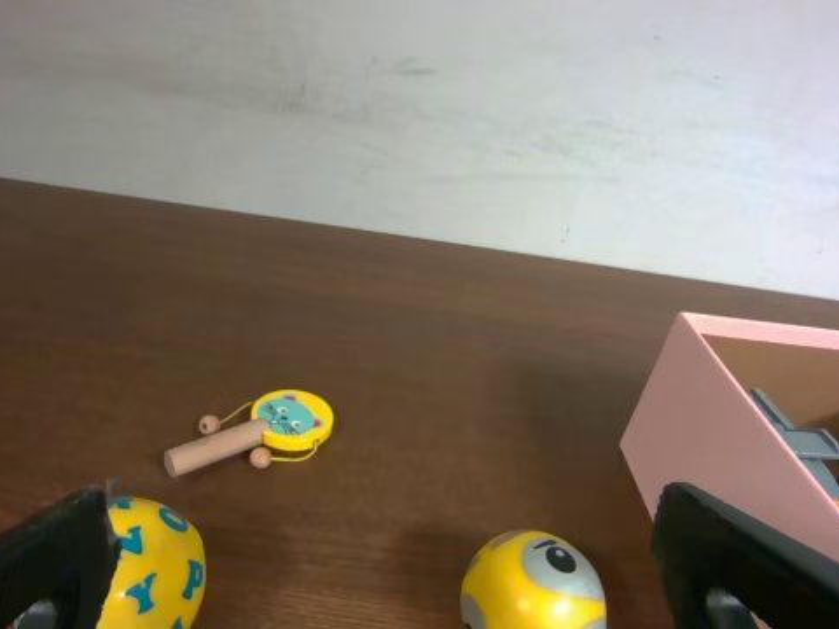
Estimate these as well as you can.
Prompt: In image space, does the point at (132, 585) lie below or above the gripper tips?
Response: The point at (132, 585) appears below the gripper tips in the image.

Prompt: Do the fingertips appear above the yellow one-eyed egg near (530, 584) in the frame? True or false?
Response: True.

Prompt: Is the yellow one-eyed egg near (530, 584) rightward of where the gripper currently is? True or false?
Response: True.

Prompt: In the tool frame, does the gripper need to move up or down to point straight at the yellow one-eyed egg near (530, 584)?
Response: Shift down.

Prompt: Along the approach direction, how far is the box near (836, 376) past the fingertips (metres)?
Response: It's 0.214 metres.

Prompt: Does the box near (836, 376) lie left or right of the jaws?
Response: Confirmed: right.

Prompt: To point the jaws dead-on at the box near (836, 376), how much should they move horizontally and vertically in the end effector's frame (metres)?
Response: Aligning the claw with the box near (836, 376) in the end effector's frame takes 0.265 metres to the right and 0.107 metres down.

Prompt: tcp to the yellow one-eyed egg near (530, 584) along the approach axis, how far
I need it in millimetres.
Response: Approximately 78 millimetres.

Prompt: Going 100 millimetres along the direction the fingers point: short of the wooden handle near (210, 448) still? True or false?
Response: True.

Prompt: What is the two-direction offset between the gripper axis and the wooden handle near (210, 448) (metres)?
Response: It's 0.097 metres to the left and 0.127 metres down in the gripper's frame.

